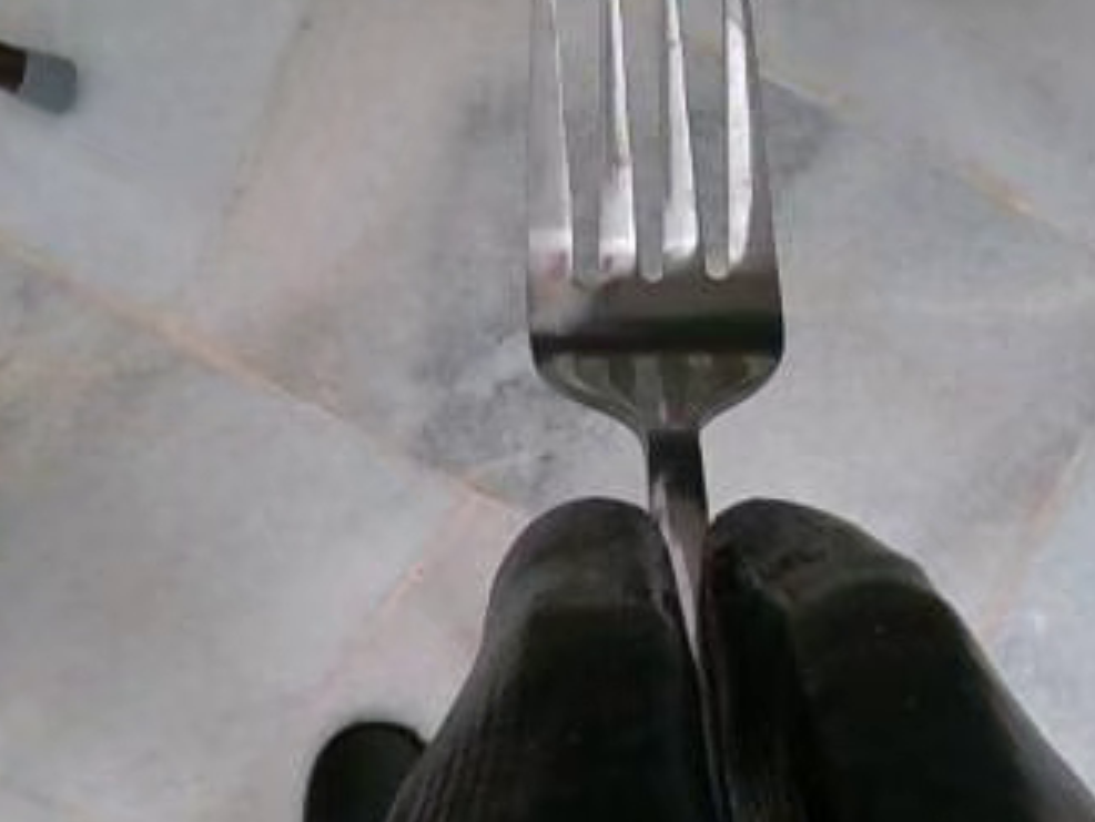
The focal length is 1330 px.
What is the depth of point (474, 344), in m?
0.661
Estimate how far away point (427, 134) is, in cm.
66.7
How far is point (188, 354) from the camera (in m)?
0.665
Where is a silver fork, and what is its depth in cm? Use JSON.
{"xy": [663, 334], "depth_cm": 11.5}
